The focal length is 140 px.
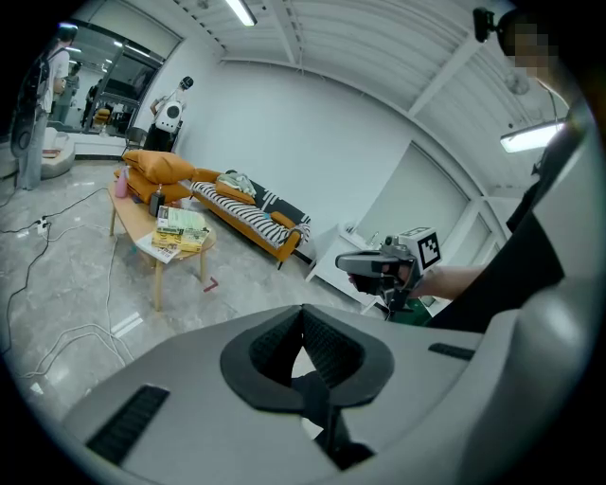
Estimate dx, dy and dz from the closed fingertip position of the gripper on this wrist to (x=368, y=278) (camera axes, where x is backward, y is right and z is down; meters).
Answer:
(-0.146, 0.124, 0.024)

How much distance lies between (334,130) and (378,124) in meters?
0.64

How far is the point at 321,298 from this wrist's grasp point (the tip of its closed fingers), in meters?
1.72

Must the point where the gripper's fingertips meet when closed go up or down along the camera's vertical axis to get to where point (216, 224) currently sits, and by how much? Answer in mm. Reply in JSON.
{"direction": "up", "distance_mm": 241}

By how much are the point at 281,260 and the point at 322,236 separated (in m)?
0.80

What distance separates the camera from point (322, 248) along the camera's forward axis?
2.17 meters

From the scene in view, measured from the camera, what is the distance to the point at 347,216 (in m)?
1.97

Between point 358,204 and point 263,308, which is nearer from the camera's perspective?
point 263,308

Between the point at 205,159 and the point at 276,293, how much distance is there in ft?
8.98

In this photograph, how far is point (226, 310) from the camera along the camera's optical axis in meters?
0.92

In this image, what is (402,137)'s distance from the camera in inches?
59.96

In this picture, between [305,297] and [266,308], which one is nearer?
[266,308]

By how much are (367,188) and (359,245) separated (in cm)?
82.1

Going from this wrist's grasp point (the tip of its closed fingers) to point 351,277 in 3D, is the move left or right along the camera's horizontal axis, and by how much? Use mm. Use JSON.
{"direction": "right", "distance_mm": 91}

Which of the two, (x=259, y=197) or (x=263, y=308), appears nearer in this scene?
(x=263, y=308)

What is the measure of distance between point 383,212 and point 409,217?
419 mm

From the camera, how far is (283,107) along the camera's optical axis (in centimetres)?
177.6

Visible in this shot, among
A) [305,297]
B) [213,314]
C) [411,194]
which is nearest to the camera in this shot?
[213,314]

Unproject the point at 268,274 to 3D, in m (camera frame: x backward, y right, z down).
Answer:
(-1.540, -0.357, 0.403)

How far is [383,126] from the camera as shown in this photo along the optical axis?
1.55 meters

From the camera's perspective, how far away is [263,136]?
195.4 centimetres

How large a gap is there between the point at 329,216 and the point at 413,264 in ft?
6.18

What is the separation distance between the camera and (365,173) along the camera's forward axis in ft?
5.84

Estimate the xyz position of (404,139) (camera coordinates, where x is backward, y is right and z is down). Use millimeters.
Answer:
(-1523, 1478, -1398)

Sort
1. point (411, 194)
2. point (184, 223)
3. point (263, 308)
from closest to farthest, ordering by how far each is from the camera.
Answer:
point (184, 223), point (263, 308), point (411, 194)

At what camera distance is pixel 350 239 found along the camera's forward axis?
168.5 cm

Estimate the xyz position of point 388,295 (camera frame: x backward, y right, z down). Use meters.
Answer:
(-0.227, 0.160, 0.104)
